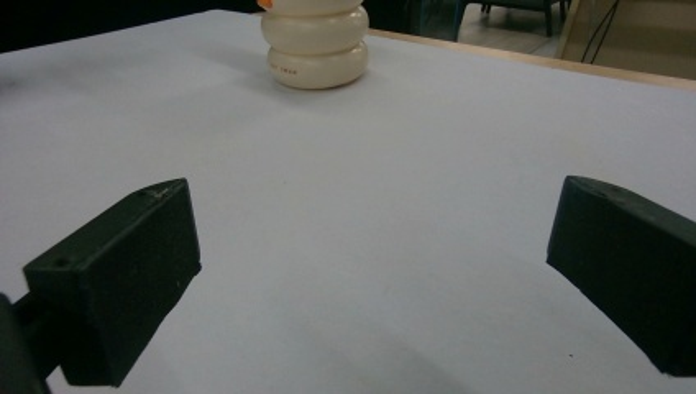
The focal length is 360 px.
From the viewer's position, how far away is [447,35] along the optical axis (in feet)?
6.793

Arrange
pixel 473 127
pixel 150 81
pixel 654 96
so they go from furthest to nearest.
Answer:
pixel 150 81 > pixel 654 96 > pixel 473 127

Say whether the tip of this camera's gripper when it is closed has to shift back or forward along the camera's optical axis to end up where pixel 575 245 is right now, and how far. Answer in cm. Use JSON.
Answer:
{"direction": "back", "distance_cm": 3.2}

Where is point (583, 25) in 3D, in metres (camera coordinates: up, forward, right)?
(0.608, 1.256, 0.838)

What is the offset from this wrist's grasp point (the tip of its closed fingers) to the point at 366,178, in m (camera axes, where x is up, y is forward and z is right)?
(0.018, 0.116, 0.004)

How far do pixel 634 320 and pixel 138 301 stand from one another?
9.5cm

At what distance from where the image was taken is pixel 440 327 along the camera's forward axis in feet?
0.472

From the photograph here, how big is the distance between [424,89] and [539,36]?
124.71 inches

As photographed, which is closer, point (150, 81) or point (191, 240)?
point (191, 240)

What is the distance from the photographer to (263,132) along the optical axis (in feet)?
0.927

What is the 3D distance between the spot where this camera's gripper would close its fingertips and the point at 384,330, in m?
0.058

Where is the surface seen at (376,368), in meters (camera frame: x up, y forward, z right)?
(-0.064, 0.132, 0.011)

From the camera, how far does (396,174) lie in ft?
0.754

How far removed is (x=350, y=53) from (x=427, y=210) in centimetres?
20.1

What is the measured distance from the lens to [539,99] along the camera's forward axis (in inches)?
12.24

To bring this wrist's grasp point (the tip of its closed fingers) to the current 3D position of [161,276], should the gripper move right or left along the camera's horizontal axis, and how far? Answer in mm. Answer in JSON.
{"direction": "left", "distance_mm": 47}

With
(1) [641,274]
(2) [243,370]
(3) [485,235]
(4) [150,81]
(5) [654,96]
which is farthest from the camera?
(4) [150,81]

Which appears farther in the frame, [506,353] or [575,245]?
[506,353]

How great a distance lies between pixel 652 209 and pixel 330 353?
111 millimetres

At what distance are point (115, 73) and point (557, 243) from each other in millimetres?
479

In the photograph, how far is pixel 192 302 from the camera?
0.520 ft

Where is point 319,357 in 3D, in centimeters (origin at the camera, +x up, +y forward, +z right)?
(-6.2, 13.7, -1.1)

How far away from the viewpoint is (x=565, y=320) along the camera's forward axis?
14.4cm

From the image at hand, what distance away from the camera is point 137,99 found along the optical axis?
346mm

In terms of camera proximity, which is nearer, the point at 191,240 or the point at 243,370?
the point at 191,240

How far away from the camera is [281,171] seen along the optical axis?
0.237 meters

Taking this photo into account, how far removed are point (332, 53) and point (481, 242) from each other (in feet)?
0.751
